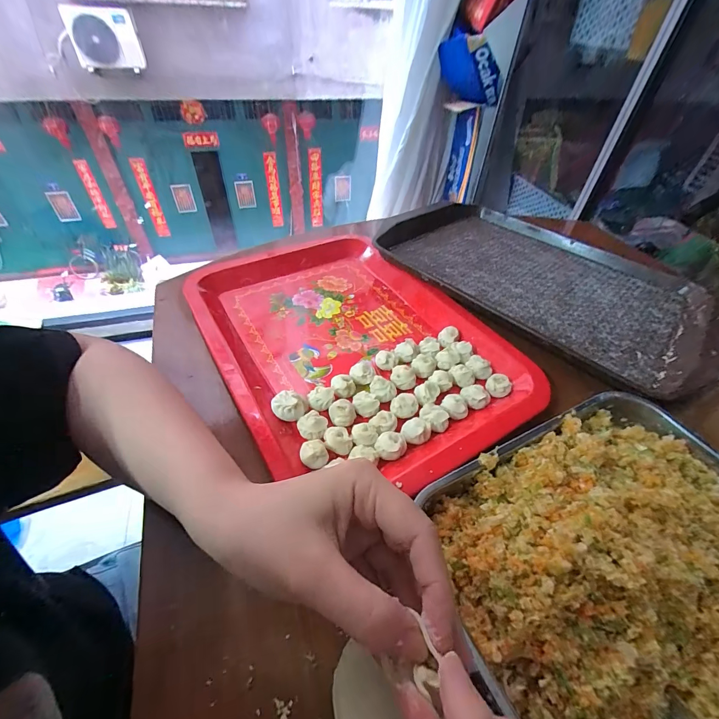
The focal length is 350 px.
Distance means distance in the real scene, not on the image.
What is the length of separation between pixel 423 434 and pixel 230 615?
0.186 meters

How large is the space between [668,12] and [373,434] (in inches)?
35.88

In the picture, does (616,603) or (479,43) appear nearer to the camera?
(616,603)

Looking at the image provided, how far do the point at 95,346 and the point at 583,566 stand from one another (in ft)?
1.250

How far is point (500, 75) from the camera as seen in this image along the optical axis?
104.7 centimetres

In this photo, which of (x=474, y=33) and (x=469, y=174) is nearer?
(x=474, y=33)

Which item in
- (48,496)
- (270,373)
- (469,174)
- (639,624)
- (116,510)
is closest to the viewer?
(639,624)

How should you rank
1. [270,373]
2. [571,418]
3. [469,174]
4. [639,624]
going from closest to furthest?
1. [639,624]
2. [571,418]
3. [270,373]
4. [469,174]

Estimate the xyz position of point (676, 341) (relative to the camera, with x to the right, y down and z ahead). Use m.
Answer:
(0.375, -0.022, 0.415)

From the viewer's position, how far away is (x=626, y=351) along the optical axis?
15.41 inches

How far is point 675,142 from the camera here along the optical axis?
736mm

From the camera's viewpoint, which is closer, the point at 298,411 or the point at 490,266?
the point at 298,411

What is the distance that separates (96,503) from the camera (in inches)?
32.08

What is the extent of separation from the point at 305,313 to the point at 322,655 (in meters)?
0.329

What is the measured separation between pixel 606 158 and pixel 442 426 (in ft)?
2.677

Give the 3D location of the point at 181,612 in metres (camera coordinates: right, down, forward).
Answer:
(-0.112, 0.159, 0.218)

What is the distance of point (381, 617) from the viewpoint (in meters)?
0.140

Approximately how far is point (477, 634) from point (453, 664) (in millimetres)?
73

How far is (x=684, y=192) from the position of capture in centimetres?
78.0

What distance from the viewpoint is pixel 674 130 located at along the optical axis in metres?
0.721

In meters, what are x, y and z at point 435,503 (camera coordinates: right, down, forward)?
(0.054, 0.102, 0.247)

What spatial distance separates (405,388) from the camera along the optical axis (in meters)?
0.345

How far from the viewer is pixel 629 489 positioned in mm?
238
